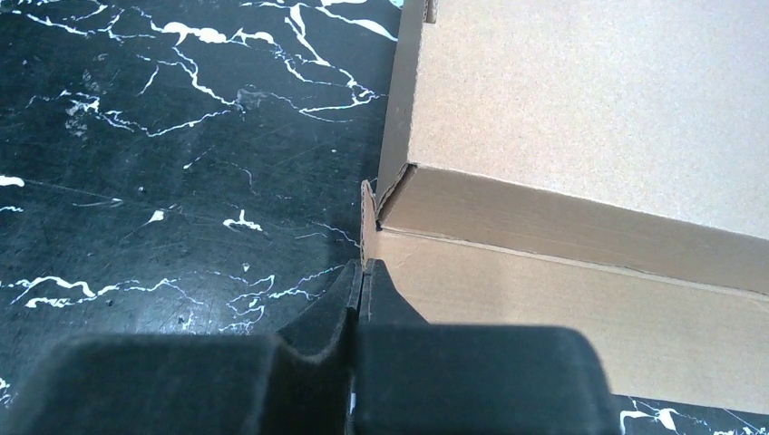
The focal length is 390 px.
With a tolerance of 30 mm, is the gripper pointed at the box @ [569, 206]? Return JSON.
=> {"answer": false}
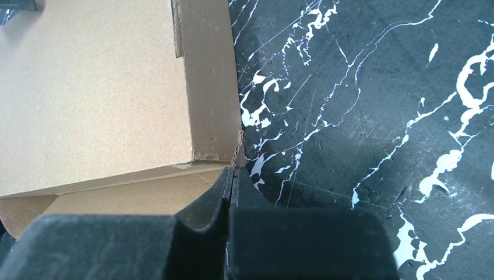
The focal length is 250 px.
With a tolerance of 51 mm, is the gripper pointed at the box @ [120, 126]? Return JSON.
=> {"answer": false}
